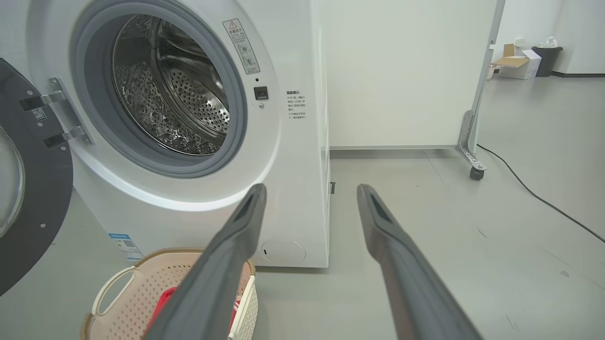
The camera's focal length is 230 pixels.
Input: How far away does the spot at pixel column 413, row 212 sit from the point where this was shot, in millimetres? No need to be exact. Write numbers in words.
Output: Seven hundred sixty millimetres.
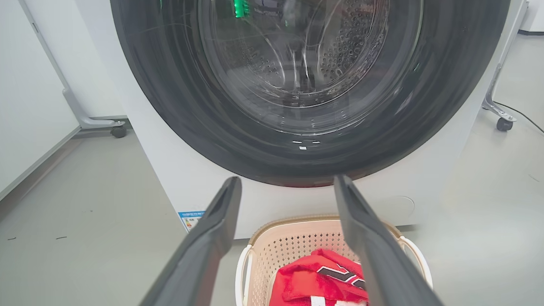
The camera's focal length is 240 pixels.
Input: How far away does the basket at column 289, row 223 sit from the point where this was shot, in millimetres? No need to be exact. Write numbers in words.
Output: Four hundred sixty-two millimetres.
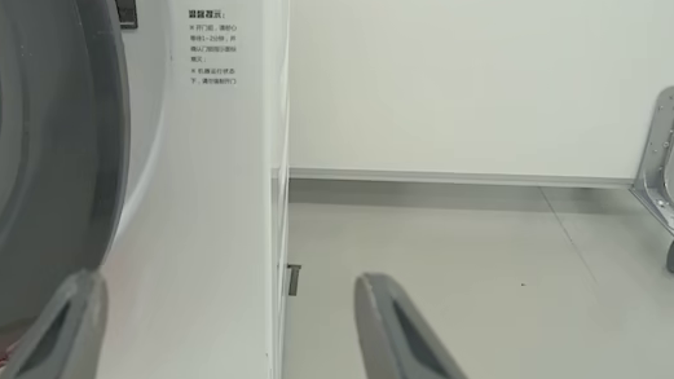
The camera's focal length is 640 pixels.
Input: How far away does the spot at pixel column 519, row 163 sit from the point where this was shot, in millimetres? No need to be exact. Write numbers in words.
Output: One thousand one hundred four millimetres.
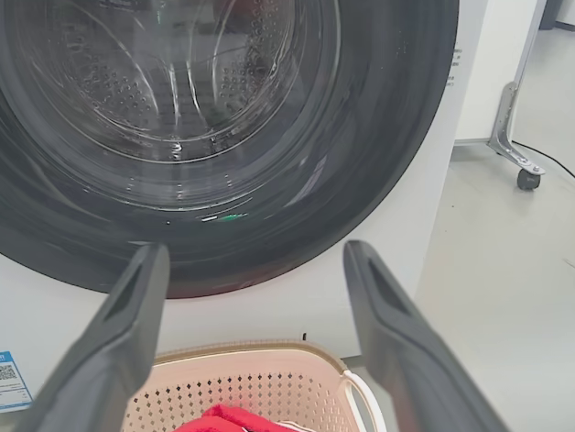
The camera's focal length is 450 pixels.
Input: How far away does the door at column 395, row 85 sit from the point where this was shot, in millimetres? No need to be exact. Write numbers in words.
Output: Three hundred ninety-three millimetres.
